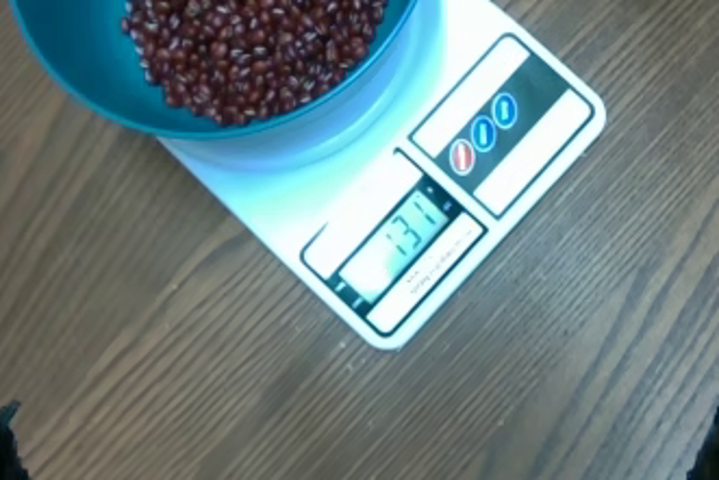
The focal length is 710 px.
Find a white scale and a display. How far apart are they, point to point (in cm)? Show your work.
White scale: at (381, 187), depth ≈ 32.2 cm
Display: at (415, 224), depth ≈ 32.0 cm
Gap across the image ≈ 2.3 cm
Depth gap = 32.2 − 32.0 = 0.2 cm
Distance = √(gap across the image² + depth gap²) = √(2.3² + 0.2²) = 2.3 cm
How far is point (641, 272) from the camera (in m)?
0.320
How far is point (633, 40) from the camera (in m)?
0.336
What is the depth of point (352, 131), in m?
0.319
